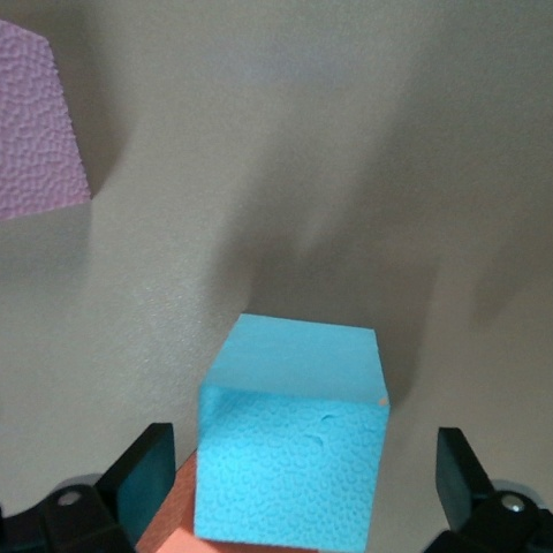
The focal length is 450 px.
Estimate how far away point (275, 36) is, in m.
0.164
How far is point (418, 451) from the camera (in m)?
0.213
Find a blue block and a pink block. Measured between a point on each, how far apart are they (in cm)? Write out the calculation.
Blue block: at (293, 411), depth ≈ 13.7 cm
Pink block: at (22, 164), depth ≈ 14.2 cm
Offset in the image plane ≈ 11.7 cm
Depth offset = 14.2 - 13.7 = 0.5 cm
Distance = √(offset in the image plane² + depth offset²) = √(11.7² + 0.5²) = 11.7 cm
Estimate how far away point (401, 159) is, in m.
0.176
